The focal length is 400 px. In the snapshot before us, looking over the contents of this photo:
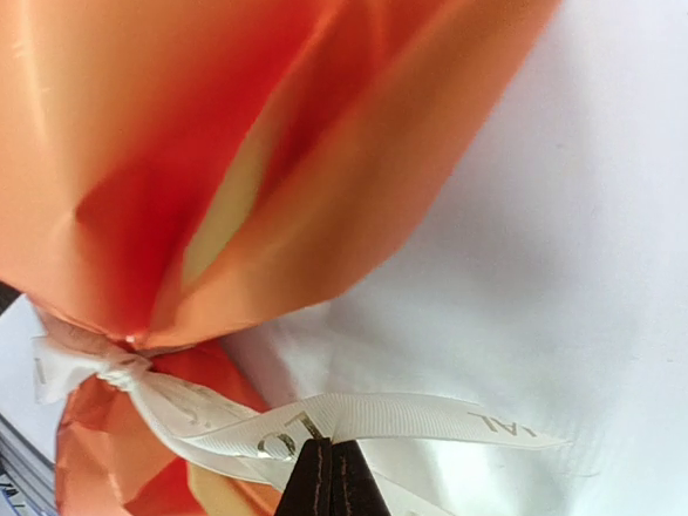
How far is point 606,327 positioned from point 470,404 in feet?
0.169

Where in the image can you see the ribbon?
(373, 415)

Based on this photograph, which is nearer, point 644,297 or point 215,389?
point 644,297

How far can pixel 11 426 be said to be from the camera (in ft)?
0.916

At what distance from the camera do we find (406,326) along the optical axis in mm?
132

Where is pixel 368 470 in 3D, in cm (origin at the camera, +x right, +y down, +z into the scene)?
(0.5, 4.5, 7.7)

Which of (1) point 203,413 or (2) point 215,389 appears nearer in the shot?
(1) point 203,413

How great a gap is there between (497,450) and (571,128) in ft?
0.358

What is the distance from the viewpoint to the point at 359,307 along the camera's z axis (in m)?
0.137

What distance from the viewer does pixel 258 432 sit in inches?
3.89

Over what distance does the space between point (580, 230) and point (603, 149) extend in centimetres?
2.6

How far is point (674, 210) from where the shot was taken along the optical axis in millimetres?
96

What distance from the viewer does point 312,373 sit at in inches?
5.77

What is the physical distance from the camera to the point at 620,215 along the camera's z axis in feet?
0.338

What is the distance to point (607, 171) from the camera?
0.103 m

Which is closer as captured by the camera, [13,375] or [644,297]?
[644,297]

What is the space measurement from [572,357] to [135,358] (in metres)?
0.138

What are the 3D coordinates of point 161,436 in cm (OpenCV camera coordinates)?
(-5.5, 5.4, 10.5)
